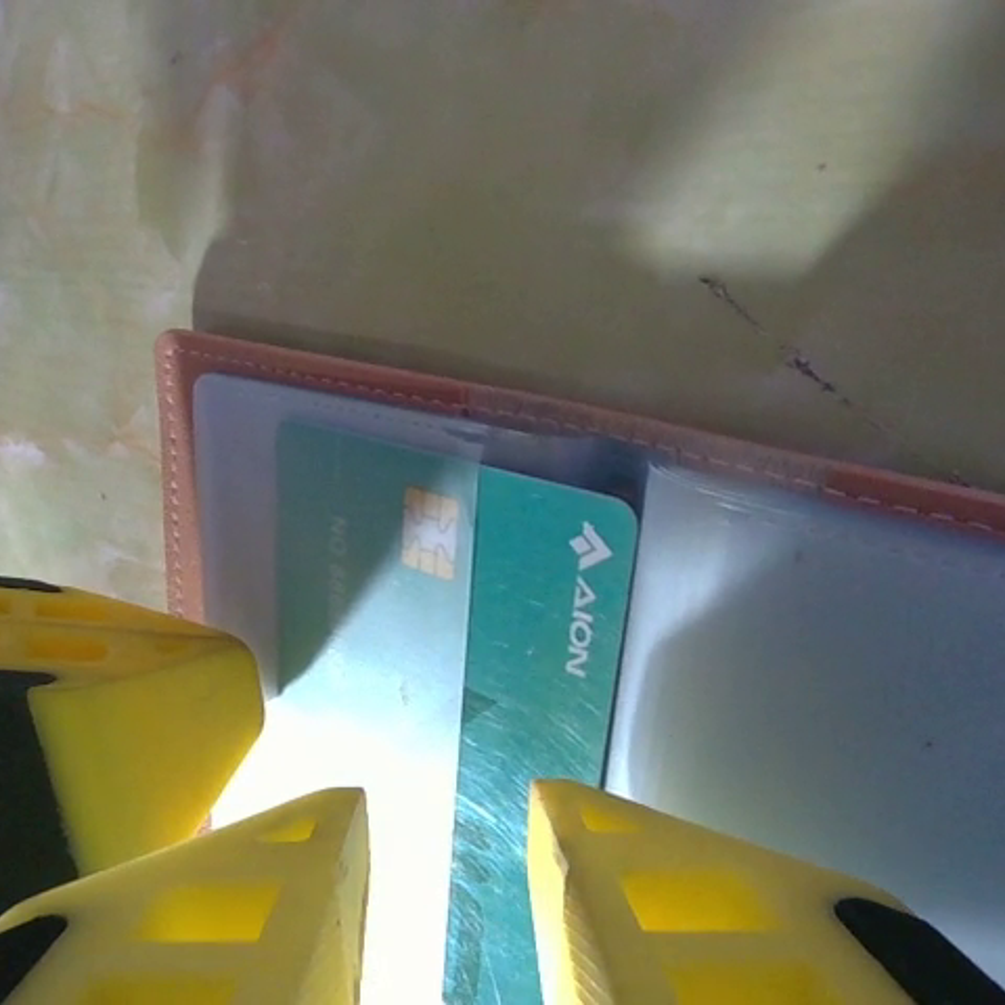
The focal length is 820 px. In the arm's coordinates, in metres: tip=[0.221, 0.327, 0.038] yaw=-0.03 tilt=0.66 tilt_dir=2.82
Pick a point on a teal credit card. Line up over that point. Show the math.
Teal credit card: pixel (543, 627)
Spot straight below the gripper: (526, 753)
Offset right in the image ≈ 0.002 m
Offset up in the image ≈ 0.019 m
Image right, in the arm's axes = (cos(yaw), sin(yaw)) = (cos(-0.03), sin(-0.03)) = (1.000, -0.030)
Image up, in the arm's axes = (-sin(yaw), cos(yaw)) = (0.030, 1.000)
Move = offset right × image right + offset up × image up = 0.002 × (1.000, -0.030) + 0.019 × (0.030, 1.000) = (0.003, 0.019) m
Target = tip + move = (0.221, 0.327) + (0.003, 0.019) = (0.224, 0.346) m
Distance to move = √(0.003² + 0.019²) = 0.019 m
Lined up to begin with (within 0.02 m)? 0.019 < 0.02, so yes
